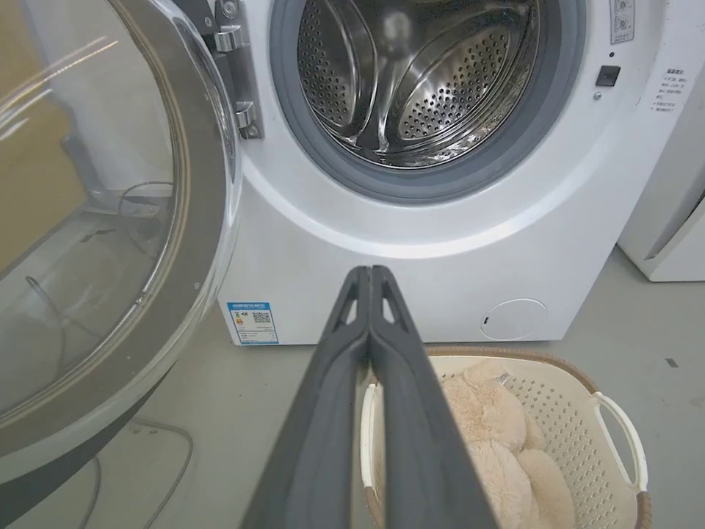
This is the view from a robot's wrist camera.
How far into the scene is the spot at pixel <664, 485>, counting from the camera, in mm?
475
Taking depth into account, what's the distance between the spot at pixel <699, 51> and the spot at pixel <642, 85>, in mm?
62
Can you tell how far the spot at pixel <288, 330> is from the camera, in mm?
638
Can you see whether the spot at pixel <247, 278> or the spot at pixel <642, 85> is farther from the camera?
spot at pixel <247, 278>
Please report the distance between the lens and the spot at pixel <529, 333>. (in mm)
632
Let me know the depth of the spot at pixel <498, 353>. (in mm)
491
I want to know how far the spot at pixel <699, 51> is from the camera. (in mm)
332
